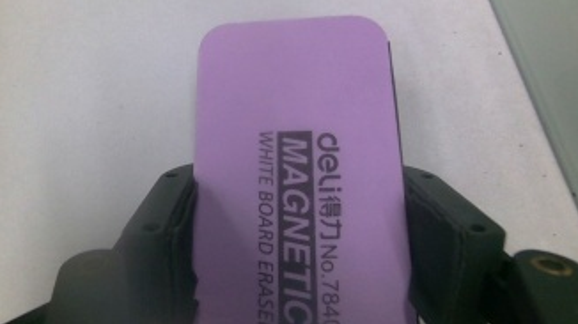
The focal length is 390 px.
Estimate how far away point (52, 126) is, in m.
0.13
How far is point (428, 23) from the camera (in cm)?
13.1
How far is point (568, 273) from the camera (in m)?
0.06
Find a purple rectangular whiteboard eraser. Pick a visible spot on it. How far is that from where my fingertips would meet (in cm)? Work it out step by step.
Where the fingertips would meet: pixel (290, 199), depth ≈ 11.2 cm
Purple rectangular whiteboard eraser: pixel (305, 317), depth ≈ 7.2 cm
Ahead = object depth − fingertip depth = 7.2 − 11.2 = -4.0 cm
Right of the fingertips ≈ 0.0 cm
Down from the fingertips ≈ 1.9 cm
Straight-line distance = √(ahead² + right² + down²) = √((-4.0)² + 0.0² + 1.9²) = 4.4 cm
